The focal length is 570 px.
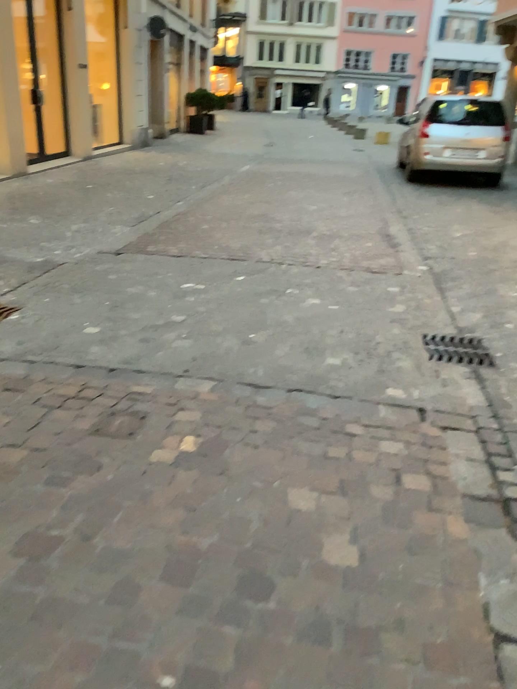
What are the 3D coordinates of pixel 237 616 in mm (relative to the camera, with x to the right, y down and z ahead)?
(-55, 756, 1537)

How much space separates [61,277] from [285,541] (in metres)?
3.32

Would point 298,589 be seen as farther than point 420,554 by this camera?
No

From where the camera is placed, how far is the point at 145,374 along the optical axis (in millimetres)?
2865

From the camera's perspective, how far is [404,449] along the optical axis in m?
2.36

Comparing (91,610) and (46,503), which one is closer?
(91,610)

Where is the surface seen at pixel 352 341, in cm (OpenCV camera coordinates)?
(57, 3, 341)

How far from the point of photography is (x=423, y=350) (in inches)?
133

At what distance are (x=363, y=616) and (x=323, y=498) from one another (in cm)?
50

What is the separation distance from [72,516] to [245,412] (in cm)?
92

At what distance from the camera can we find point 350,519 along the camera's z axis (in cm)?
193

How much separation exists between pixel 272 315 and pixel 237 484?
183 centimetres

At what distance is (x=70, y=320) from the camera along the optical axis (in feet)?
11.7

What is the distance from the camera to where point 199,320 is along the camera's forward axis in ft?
11.9

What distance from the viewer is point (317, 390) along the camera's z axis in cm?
279

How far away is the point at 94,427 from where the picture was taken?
7.79ft

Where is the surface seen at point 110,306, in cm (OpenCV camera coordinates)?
(-99, -20, 383)

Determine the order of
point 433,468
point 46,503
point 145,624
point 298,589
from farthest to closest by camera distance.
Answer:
point 433,468
point 46,503
point 298,589
point 145,624

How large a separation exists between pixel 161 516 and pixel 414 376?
5.46ft

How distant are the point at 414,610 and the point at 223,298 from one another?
108 inches

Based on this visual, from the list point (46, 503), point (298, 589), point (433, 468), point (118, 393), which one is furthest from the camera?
point (118, 393)

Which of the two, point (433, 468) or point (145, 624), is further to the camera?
point (433, 468)

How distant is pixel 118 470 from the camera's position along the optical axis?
2105mm
